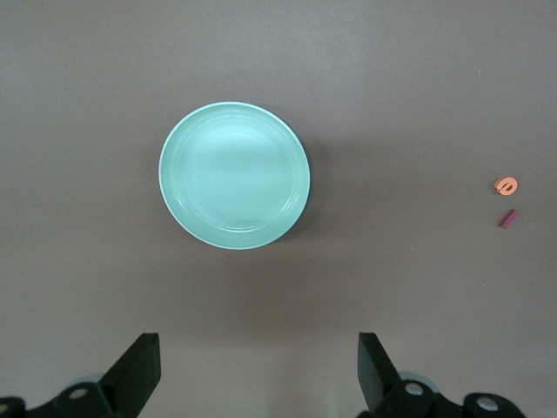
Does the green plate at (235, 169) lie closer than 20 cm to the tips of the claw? No.
